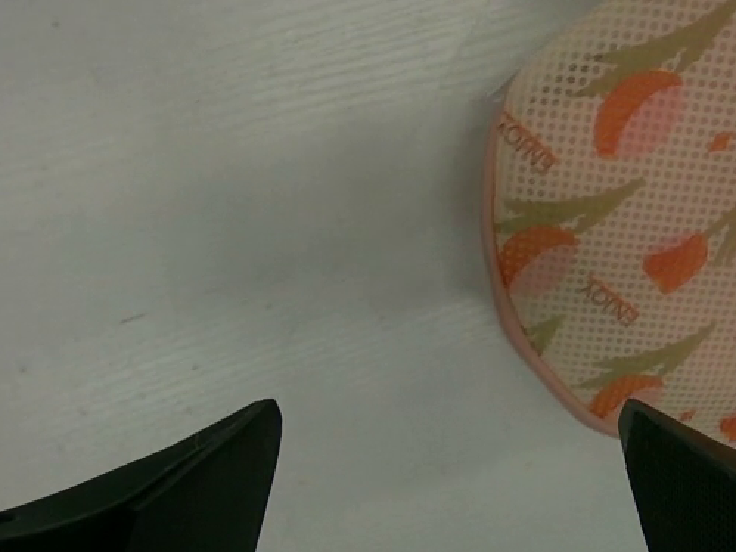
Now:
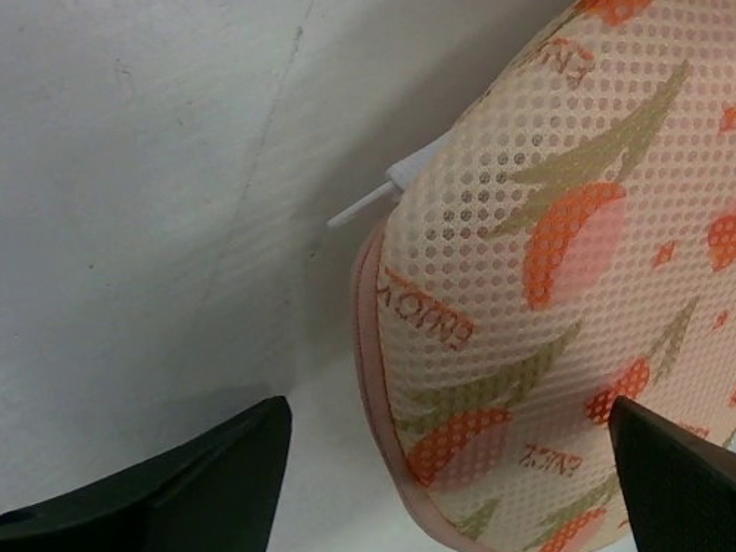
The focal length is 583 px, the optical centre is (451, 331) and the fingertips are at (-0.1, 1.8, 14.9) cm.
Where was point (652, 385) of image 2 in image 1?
[711, 268]
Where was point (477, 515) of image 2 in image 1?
[543, 327]
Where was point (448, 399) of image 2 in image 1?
[529, 210]
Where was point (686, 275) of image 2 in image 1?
out of view
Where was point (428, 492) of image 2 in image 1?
[509, 292]
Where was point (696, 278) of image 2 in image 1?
out of view
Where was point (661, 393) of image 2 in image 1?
[721, 280]
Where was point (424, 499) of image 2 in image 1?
[505, 298]
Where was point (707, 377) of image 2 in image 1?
out of view
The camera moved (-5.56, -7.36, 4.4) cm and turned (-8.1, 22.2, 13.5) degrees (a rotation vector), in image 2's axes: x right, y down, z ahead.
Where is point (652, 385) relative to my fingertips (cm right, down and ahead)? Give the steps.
Same point in image 1: (711, 268)
Lens distortion: small
Corrected for the turn = (711, 268) rotated by (8.1, -22.2, -13.5) degrees = (445, 161)
Shift in y = 161 - 385 = -224 px
Pixels from centre = 161 - 331 = -170 px
Depth = (focal length * move down - pixels from centre * move ahead) / shift = (583 * (-7.36) - (-170) * 4.4) / (-224) = (-4290.88 - (-748)) / (-224) = -3542.88 / (-224) = 15.8 cm
Right of the camera = (x - centre x) * depth / focal length = (652 - 451) * 15.8 / 583 = 5.4 cm
Down from the camera = (y - centre y) * depth / focal length = (385 - 331) * 15.8 / 583 = 1.5 cm
From the fingertips = (right, down, depth) - fingertips = (5.4, 1.5, 15.8) - (-0.1, 1.8, 14.9) = (5.5, -0.3, 0.9) cm
Is that point where the fingertips would close? no
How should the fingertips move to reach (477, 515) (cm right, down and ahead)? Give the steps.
Same point in image 1: (543, 327)
Lens distortion: small
Corrected for the turn = (543, 327) rotated by (8.1, -22.2, -13.5) degrees = (302, 248)
Shift in y = 248 - 515 = -267 px
Pixels from centre = 248 - 331 = -83 px
Depth = (focal length * move down - pixels from centre * move ahead) / shift = (583 * (-7.36) - (-83) * 4.4) / (-267) = (-4290.88 - (-365.2)) / (-267) = -3925.68 / (-267) = 14.7 cm
Right of the camera = (x - centre x) * depth / focal length = (477 - 451) * 14.7 / 583 = 0.7 cm
Down from the camera = (y - centre y) * depth / focal length = (515 - 331) * 14.7 / 583 = 4.6 cm
From the fingertips = (right, down, depth) - fingertips = (0.7, 4.6, 14.7) - (-0.1, 1.8, 14.9) = (0.8, 2.8, -0.2) cm
Is that point where the fingertips would close? maybe
